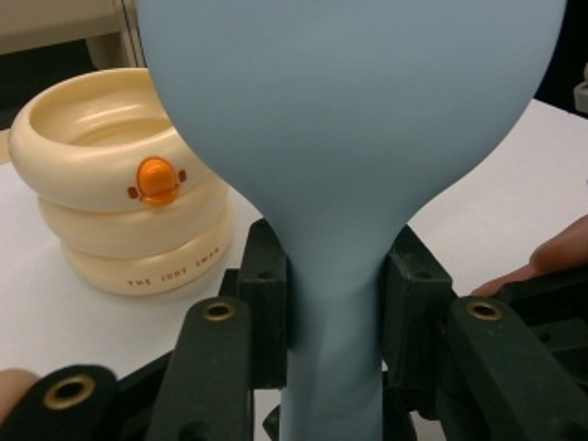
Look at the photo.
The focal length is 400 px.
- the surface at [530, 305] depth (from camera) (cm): 12.1
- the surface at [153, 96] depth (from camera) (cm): 23.4
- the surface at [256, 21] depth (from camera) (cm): 6.2
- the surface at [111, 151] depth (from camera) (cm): 17.1
